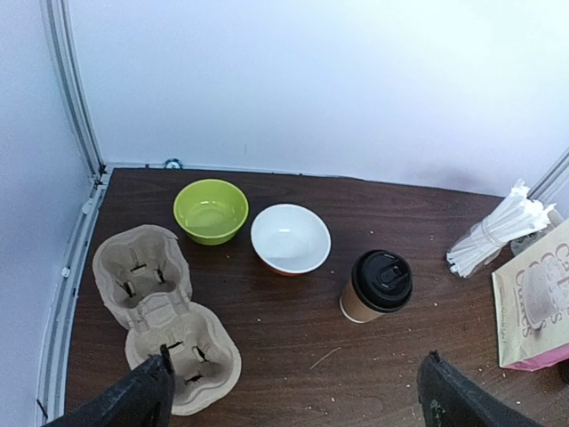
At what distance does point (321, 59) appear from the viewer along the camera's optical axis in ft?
1.382

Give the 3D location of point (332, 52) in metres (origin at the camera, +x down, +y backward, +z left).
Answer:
(-0.264, -0.414, -0.063)

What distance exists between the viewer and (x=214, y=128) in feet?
1.669

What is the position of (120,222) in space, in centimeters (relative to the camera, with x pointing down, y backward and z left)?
(0.1, -44.4, 28.8)

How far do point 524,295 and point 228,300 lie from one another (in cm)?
52.3

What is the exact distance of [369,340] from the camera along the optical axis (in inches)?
16.37

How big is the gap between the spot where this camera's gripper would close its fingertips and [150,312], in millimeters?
234

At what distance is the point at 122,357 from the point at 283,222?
1.020 feet

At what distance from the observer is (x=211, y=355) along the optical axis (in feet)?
0.942

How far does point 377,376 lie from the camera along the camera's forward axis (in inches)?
15.10

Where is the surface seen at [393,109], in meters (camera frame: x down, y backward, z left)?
(-0.208, -0.507, -0.186)

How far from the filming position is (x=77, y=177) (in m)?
0.459

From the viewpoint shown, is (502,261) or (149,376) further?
(502,261)

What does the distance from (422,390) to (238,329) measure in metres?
0.337

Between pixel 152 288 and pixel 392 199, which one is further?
pixel 392 199

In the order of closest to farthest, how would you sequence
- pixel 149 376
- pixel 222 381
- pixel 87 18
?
pixel 149 376, pixel 222 381, pixel 87 18

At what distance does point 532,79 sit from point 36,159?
90.7 cm

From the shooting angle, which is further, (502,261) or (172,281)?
(502,261)

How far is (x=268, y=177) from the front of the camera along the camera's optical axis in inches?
22.51

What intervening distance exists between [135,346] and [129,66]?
40.6 cm

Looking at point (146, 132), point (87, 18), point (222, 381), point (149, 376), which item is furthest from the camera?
point (146, 132)

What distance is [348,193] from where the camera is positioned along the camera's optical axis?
59.0 centimetres

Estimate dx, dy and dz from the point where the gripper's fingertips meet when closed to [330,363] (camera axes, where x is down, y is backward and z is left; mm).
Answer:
(145, -292, -51)

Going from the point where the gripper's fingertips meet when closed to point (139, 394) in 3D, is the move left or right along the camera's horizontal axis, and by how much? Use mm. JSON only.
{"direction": "left", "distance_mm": 46}

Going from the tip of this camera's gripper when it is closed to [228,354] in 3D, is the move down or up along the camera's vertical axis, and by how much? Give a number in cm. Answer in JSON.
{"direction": "down", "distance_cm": 7.8}

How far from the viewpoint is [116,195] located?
1.554ft

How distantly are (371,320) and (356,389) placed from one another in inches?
4.36
